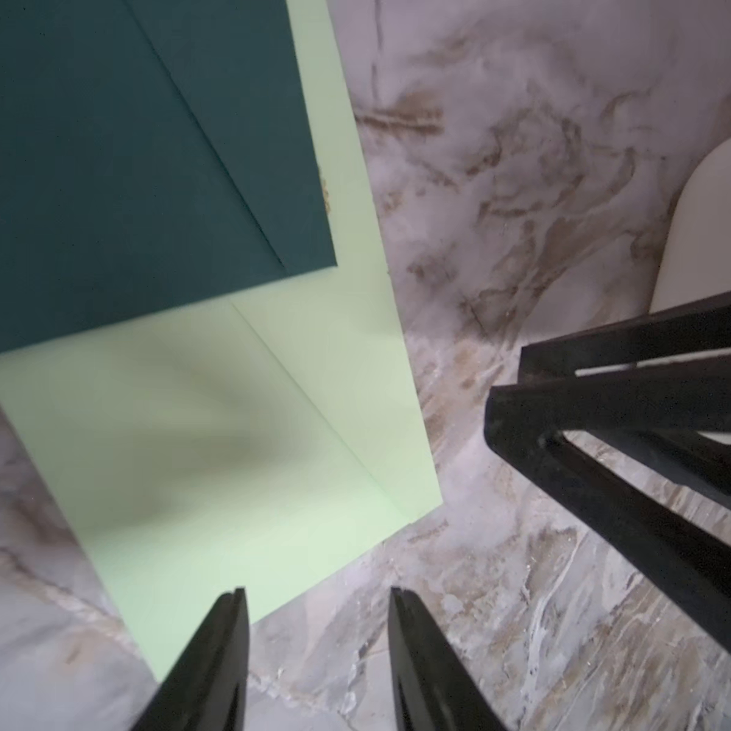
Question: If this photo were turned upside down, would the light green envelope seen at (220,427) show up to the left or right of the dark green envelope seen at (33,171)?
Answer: left

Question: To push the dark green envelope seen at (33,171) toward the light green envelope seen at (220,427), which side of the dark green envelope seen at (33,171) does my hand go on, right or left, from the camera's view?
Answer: left

